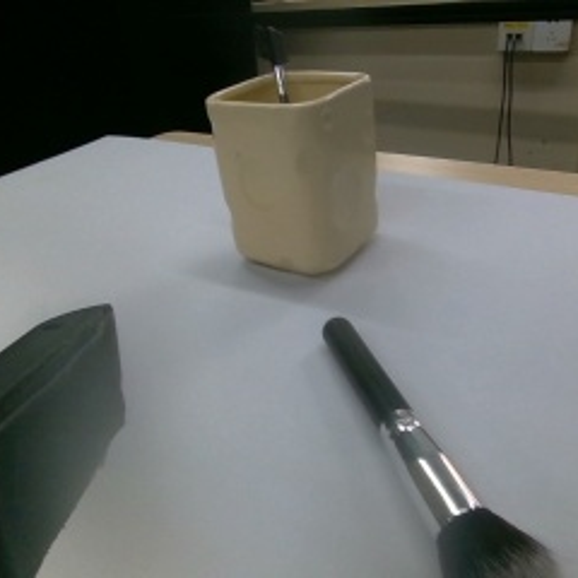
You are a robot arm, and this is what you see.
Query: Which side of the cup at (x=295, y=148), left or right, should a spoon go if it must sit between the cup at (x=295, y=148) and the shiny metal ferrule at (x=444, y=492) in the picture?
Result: right
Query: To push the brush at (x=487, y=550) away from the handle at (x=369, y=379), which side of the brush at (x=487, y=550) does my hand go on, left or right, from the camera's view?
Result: left
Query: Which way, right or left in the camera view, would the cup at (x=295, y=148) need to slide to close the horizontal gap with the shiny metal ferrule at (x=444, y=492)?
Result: right
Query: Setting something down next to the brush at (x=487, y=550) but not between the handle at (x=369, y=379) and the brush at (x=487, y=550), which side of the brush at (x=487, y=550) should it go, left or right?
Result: right
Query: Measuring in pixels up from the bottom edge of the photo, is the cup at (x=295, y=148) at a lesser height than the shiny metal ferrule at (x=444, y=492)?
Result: no
